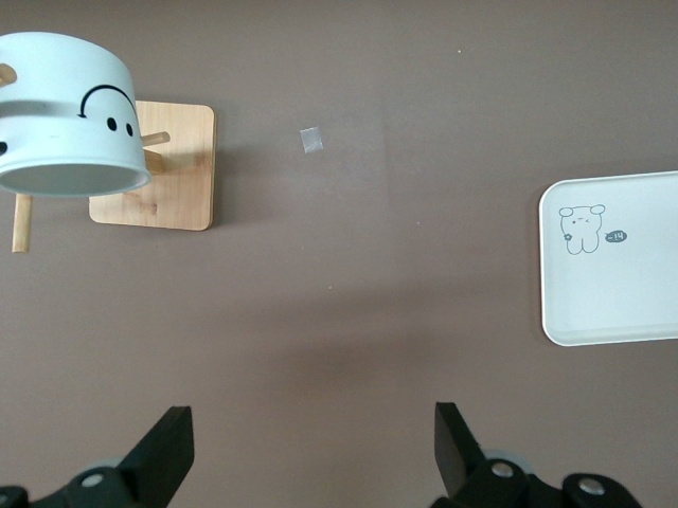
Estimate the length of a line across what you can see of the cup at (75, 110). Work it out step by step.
Actual size ~ 11.5 cm
Edges: (75, 37), (75, 196)
Size in the image = 196 - 37 = 159 px
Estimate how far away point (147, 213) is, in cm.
52.9
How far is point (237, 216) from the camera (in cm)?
54.1
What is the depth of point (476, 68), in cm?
51.5
